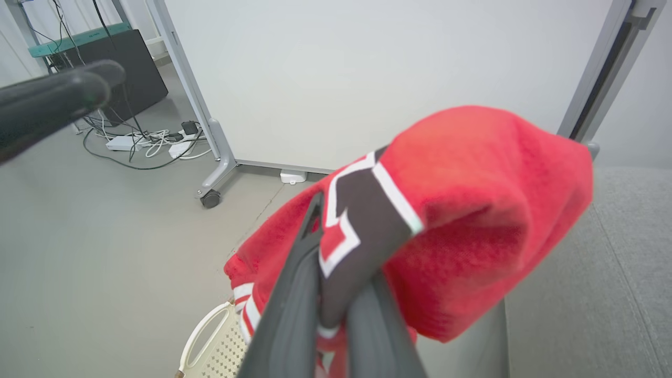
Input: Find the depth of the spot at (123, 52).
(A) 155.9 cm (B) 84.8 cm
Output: (A)
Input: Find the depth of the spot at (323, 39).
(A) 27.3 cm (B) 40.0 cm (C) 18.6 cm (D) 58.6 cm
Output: (D)
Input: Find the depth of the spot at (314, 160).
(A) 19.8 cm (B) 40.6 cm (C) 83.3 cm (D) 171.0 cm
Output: (C)
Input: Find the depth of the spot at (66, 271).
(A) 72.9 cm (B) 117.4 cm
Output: (A)
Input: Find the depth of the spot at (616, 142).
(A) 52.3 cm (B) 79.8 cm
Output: (A)
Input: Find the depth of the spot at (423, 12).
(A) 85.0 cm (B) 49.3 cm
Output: (B)
